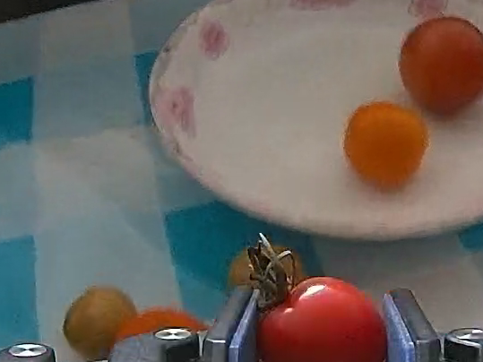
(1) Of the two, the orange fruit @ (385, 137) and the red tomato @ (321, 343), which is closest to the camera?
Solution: the red tomato
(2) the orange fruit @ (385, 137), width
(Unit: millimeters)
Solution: about 32 millimeters
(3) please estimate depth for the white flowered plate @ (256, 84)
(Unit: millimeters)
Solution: about 316 millimeters
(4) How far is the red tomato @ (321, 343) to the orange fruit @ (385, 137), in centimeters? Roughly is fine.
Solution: about 13 centimeters
